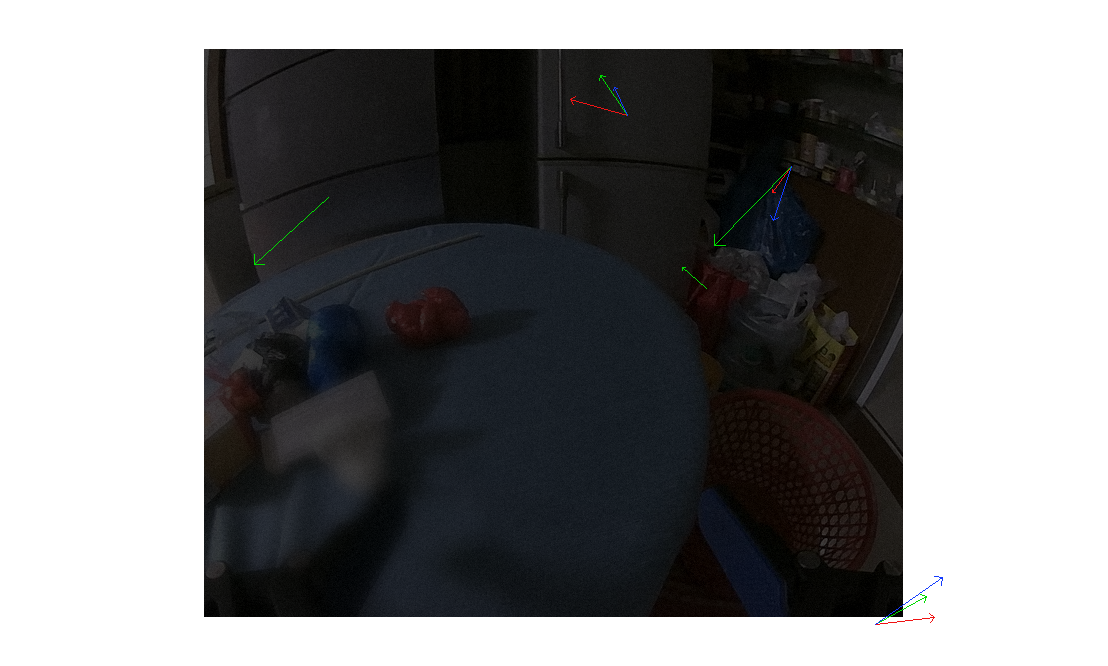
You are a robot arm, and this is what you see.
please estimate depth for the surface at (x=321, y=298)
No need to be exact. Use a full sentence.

The distance between the lens and the surface at (x=321, y=298) is 45 cm.

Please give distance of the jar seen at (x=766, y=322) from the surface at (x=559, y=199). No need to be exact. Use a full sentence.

The jar seen at (x=766, y=322) and the surface at (x=559, y=199) sit about 68 cm from each other.

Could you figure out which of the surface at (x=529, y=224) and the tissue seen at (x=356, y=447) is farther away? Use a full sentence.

Of the surface at (x=529, y=224) and the tissue seen at (x=356, y=447), the one farther from the camera is the surface at (x=529, y=224).

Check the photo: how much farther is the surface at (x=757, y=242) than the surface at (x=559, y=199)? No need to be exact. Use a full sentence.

The distance from the camera to the surface at (x=757, y=242) exceeds that to the surface at (x=559, y=199) by 27 cm.

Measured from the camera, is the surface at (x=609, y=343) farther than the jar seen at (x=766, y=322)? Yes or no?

no

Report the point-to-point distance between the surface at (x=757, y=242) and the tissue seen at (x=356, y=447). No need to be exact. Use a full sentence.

Taking depth into account, the surface at (x=757, y=242) and the tissue seen at (x=356, y=447) are 135 cm apart.

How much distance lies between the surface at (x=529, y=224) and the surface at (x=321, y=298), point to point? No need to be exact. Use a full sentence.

The distance separating the surface at (x=529, y=224) and the surface at (x=321, y=298) is roughly 70 cm.

